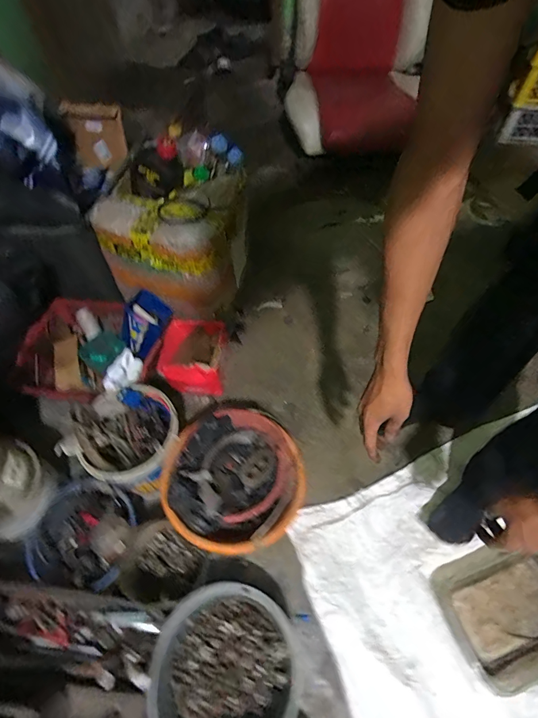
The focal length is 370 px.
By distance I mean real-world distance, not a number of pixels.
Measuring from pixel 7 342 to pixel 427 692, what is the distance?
1062mm

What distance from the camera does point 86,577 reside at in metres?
0.658

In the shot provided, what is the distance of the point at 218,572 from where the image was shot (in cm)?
74.5

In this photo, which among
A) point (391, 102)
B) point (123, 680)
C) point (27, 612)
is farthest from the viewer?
point (391, 102)

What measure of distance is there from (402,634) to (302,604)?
18.7 cm

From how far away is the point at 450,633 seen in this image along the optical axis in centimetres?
68.8

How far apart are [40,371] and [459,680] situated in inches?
41.90

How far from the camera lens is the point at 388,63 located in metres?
1.376

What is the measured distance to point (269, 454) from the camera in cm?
69.6

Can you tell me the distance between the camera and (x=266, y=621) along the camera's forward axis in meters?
0.669

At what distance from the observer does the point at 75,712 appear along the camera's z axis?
550 mm

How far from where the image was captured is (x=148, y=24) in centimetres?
156.3

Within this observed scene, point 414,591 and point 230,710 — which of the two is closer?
point 230,710

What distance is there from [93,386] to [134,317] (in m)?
0.190

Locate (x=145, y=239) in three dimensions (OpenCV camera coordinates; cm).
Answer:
(-24.4, -23.6, 74.2)

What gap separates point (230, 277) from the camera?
91.3 cm

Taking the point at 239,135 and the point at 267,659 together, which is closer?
the point at 267,659

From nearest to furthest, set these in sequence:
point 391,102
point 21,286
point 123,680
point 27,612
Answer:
point 123,680 → point 27,612 → point 21,286 → point 391,102

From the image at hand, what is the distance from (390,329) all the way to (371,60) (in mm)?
1394

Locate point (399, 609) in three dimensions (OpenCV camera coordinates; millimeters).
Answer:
(244, 470, 703)

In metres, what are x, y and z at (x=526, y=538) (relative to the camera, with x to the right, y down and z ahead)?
(0.296, 0.206, 0.430)

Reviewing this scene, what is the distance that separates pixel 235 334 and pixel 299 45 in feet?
3.526

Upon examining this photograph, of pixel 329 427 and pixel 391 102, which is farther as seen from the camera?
pixel 391 102
